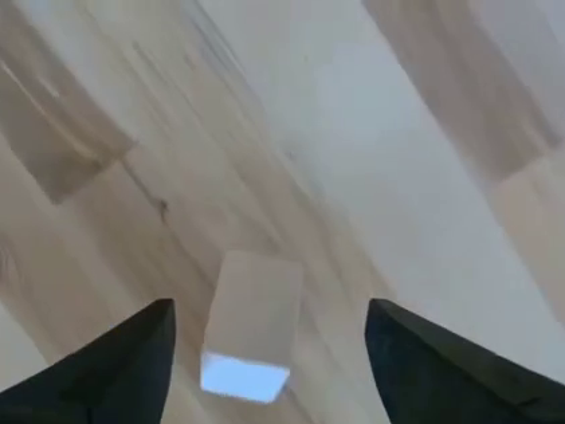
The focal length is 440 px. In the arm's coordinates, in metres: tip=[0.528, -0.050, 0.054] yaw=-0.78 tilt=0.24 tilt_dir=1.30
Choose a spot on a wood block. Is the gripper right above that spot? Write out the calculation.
Wood block: pixel (259, 283)
Spot straight below the gripper: (277, 287)
Gap right in the picture ≈ -0.005 m
Gap up in the picture ≈ 0.001 m
Picture right, in the arm's axes = (cos(yaw), sin(yaw)) = (cos(-0.78), sin(-0.78)) = (0.711, -0.703)
Picture up, in the arm's axes = (-sin(yaw), cos(yaw)) = (0.703, 0.711)
Move = gap right × picture right + gap up × picture up = -0.005 × (0.711, -0.703) + 0.001 × (0.703, 0.711) = (-0.003, 0.004) m
Target = tip + move = (0.528, -0.050) + (-0.003, 0.004) = (0.525, -0.046) m
Length of the move = √((-0.003)² + 0.004²) = 0.005 m
Lined up (within 0.02 m)? 0.005 < 0.02, so yes
